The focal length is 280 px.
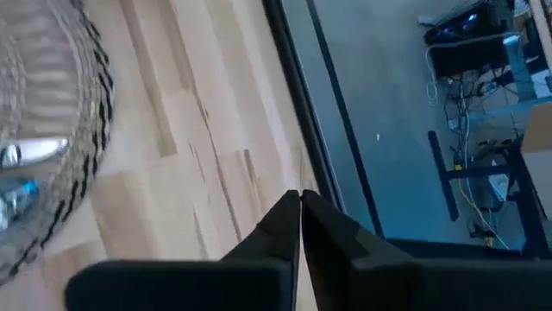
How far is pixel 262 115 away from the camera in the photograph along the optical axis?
38.2 cm

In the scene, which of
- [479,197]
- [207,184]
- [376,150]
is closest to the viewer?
[207,184]

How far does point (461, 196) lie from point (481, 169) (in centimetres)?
36.8

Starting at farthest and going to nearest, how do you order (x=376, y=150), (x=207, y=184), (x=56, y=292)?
(x=376, y=150) > (x=207, y=184) > (x=56, y=292)

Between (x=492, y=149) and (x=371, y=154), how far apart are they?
200.2 centimetres

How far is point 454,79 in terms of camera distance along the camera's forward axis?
9.079 feet

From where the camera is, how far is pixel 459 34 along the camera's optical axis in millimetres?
2564

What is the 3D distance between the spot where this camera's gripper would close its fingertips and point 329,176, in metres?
0.31

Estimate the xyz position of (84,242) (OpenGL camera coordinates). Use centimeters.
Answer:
(-16.8, -7.5, -24.1)

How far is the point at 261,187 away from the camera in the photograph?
36.0 centimetres

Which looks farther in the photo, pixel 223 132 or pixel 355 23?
pixel 355 23

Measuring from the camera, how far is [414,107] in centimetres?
237.1

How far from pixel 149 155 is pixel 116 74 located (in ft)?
0.29

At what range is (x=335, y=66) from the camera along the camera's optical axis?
188.9 cm

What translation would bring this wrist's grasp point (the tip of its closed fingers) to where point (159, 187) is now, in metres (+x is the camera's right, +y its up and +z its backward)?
(-0.130, -0.013, -0.178)

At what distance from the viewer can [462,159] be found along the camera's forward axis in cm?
266.8

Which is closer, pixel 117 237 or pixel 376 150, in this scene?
pixel 117 237

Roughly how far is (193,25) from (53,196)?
24.3 cm

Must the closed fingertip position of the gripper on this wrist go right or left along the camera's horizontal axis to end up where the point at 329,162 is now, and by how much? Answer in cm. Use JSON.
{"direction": "right", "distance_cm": 7.1}

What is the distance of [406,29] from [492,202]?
1918 mm

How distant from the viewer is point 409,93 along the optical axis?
7.730ft

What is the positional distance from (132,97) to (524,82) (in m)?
3.35

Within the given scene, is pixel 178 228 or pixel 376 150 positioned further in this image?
pixel 376 150

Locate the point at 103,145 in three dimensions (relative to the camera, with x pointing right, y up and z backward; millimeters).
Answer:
(-163, 10, -261)

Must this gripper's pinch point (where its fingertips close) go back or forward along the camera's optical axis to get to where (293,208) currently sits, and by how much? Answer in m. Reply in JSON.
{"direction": "back", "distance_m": 0.026}

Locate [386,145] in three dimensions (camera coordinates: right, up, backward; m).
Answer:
(0.819, 0.078, -2.041)

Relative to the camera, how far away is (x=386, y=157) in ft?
6.61
